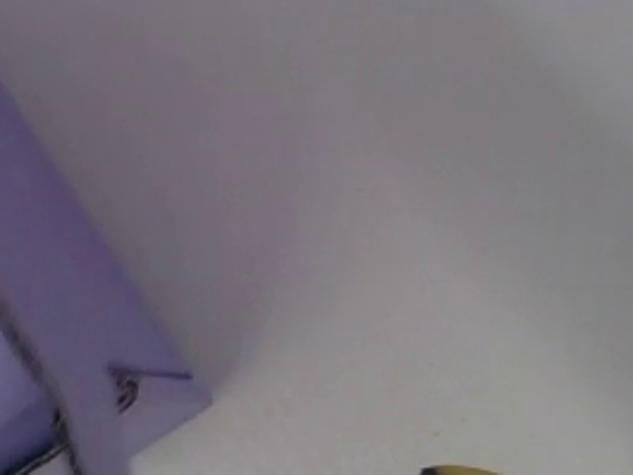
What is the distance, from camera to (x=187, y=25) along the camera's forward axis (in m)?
0.248

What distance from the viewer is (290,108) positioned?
0.245 meters

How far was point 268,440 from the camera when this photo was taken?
0.780 feet

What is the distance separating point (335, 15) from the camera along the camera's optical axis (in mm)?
248

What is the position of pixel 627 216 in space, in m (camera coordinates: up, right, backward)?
(0.006, 0.076, -0.242)

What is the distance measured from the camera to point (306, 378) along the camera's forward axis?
23.9 cm

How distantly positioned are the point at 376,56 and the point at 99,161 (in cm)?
7.8

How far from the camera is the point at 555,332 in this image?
0.240 metres

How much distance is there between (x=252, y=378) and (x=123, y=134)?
7.2 cm

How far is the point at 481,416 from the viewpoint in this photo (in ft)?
0.781

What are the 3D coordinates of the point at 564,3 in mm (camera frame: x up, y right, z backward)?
(61, 63, -247)

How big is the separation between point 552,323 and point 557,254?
0.67 inches

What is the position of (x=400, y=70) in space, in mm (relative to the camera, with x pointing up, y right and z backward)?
(44, 21, -246)

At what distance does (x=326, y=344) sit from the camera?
240 mm

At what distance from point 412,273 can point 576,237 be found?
41 mm

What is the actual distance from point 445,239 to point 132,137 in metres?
0.085

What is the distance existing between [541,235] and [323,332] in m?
0.059

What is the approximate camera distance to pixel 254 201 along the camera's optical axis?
243 mm
